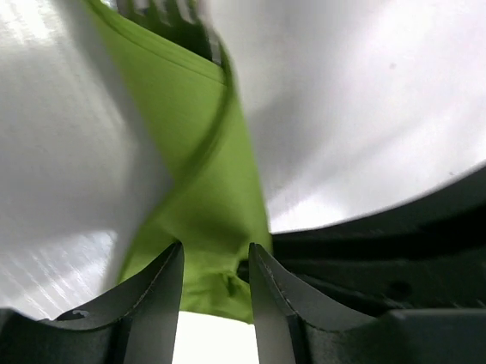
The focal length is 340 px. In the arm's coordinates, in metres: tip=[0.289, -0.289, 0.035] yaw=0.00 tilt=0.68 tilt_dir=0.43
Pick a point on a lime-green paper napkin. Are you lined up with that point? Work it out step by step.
Lime-green paper napkin: at (185, 94)
Where the gripper would land if lowered straight down: (206, 242)
Error right in the picture ≈ -0.006 m
Error up in the picture ≈ 0.067 m
Picture right, in the arm's axes = (cos(yaw), sin(yaw)) = (cos(0.00), sin(0.00)) = (1.000, 0.000)
Picture up, in the arm's axes = (-sin(yaw), cos(yaw)) = (0.000, 1.000)
Move = error right · picture right + error up · picture up = -0.006 · (1.000, 0.000) + 0.067 · (0.000, 1.000) = (-0.006, 0.067) m
Target = tip + move = (0.289, -0.289) + (-0.006, 0.067) = (0.283, -0.222) m
Distance to move = √((-0.006)² + 0.067²) = 0.067 m
Lined up (within 0.02 m)? 0.067 ≥ 0.02, so no
